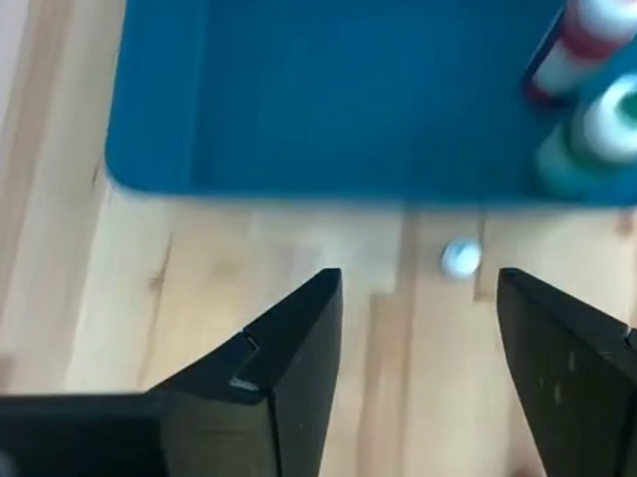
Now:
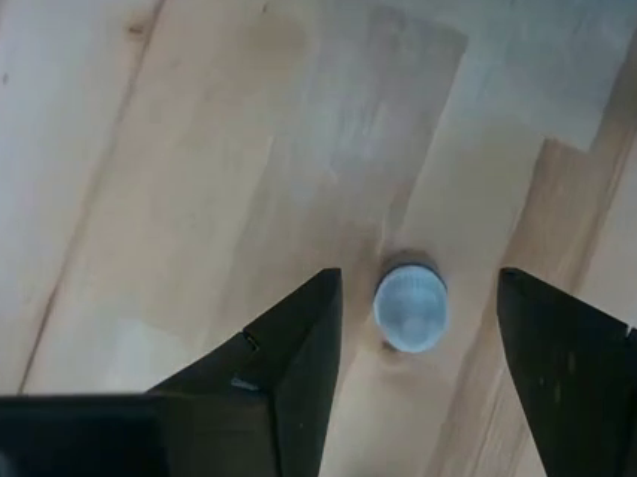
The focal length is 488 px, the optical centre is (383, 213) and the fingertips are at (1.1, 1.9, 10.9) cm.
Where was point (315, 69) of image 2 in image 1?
[249, 283]
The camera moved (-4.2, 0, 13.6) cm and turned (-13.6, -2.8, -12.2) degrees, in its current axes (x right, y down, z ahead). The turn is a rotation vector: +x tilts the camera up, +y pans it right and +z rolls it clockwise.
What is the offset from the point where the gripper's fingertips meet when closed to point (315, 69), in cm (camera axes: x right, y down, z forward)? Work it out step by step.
Same point in image 1: (249, 283)
Lens distortion: small
Without the rotation = (249, 283) rotated by (13.6, 2.8, 12.2) degrees = (275, 140)
Shift in y = 140 - 69 = 71 px
Pixels from centre = 140 - 213 = -73 px
Depth = (focal length * move down - pixels from centre * move ahead) / shift = (488 * 0 - (-73) * 13.6) / 71 = (0 - (-992.8)) / 71 = 992.8 / 71 = 14.0 cm
Right of the camera = (x - centre x) * depth / focal length = (315 - 383) * 14.0 / 488 = -2.0 cm
Down from the camera = (y - centre y) * depth / focal length = (69 - 213) * 14.0 / 488 = -4.1 cm
From the fingertips = (right, down, depth) - fingertips = (-2.0, -4.1, 14.0) - (1.1, 1.9, 10.9) = (-3.1, -6.0, 3.1) cm
Is that point where the fingertips would close? no
